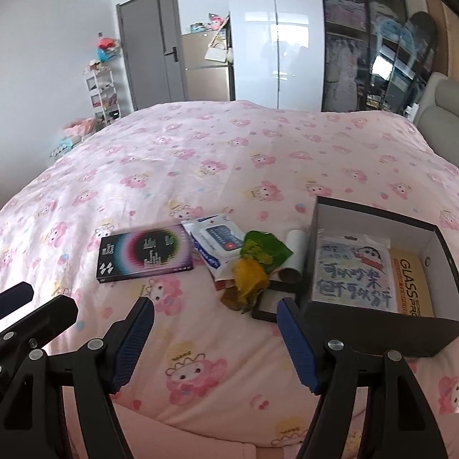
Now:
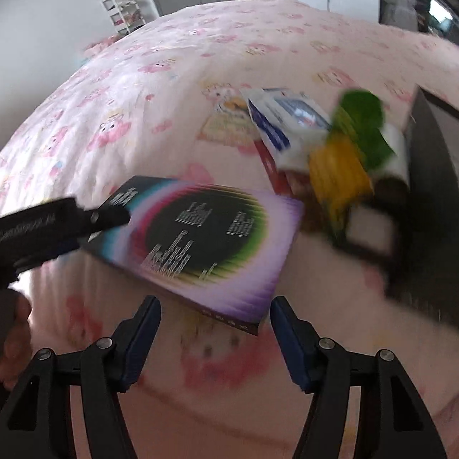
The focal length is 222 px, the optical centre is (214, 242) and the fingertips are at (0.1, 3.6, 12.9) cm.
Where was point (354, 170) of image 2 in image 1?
[256, 273]
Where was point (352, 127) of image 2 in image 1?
[255, 250]
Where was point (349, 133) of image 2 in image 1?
[252, 253]
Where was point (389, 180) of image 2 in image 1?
[287, 269]
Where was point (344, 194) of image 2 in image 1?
[249, 288]
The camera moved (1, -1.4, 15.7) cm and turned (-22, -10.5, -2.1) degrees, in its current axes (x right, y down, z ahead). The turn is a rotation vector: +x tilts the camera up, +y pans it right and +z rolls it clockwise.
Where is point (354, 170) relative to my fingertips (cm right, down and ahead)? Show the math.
Same point in image 1: (256, 273)
Lens distortion: too large to triangulate
Estimated depth ≈ 14.3 cm
Right of the camera ≈ 11.0 cm
Down from the camera ≈ -5.7 cm
Offset = (right, down, depth) - fingertips = (11.0, -5.7, 14.3) - (0.1, 3.6, 12.9) = (10.9, -9.3, 1.4) cm
Between the fingers? no
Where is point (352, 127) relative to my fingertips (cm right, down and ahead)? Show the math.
Same point in image 1: (255, 250)
Lens distortion: too large to triangulate
Estimated depth ≈ 13.8 cm
Right of the camera ≈ 11.4 cm
Down from the camera ≈ -9.5 cm
Offset = (right, down, depth) - fingertips = (11.4, -9.5, 13.8) - (0.1, 3.6, 12.9) = (11.3, -13.1, 0.9) cm
Between the fingers? no
